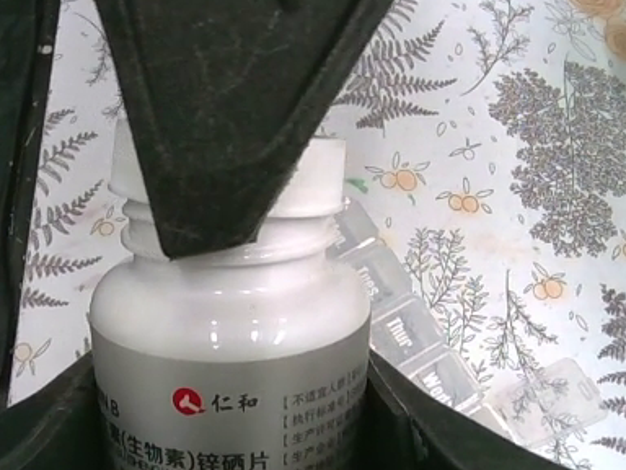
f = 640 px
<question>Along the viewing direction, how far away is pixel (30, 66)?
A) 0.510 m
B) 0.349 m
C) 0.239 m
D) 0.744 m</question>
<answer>B) 0.349 m</answer>
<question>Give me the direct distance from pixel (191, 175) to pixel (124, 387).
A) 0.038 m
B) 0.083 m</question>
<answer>A) 0.038 m</answer>
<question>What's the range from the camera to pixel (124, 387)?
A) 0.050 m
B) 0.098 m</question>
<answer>B) 0.098 m</answer>
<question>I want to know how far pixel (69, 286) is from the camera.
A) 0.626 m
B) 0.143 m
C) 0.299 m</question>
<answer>C) 0.299 m</answer>
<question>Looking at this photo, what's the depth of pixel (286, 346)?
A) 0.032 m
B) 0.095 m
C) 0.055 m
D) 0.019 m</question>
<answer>B) 0.095 m</answer>
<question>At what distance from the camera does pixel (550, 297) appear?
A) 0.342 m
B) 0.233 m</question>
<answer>A) 0.342 m</answer>
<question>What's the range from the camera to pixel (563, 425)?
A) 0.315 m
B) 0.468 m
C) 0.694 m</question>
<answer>A) 0.315 m</answer>
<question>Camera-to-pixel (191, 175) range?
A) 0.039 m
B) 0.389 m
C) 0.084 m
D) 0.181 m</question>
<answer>C) 0.084 m</answer>
